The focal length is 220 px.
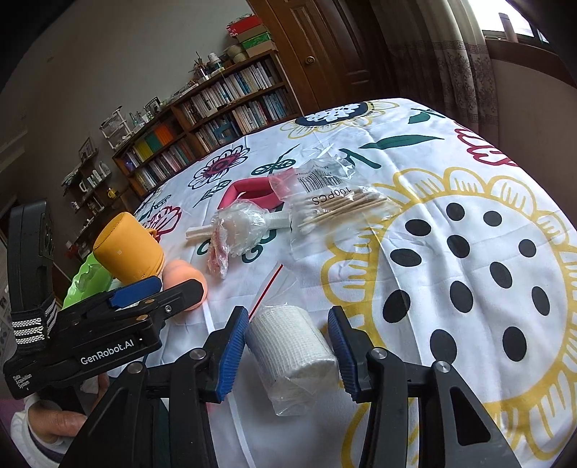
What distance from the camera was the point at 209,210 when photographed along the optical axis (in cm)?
27.9

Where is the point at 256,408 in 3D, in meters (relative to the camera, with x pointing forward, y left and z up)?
(0.103, 0.019, -0.088)

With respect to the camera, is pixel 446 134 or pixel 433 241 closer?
pixel 433 241

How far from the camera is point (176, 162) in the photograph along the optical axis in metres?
1.56

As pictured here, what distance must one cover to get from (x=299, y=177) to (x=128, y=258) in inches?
7.85

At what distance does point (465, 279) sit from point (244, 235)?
0.16 meters

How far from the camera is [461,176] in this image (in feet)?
0.50

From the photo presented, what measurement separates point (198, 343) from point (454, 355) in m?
0.17

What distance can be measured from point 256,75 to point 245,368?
1627 millimetres

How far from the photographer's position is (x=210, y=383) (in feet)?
0.21

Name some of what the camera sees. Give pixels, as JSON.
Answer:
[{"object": "clear zip bag", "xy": [292, 346]}]

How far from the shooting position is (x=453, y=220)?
13.0 cm

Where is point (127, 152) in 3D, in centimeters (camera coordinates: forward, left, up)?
(143.6, 146.3, 91.4)

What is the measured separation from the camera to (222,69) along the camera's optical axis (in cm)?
105.5

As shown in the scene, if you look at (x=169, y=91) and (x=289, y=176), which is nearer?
(x=289, y=176)

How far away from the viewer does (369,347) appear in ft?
0.27

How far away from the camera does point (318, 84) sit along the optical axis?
4.185ft
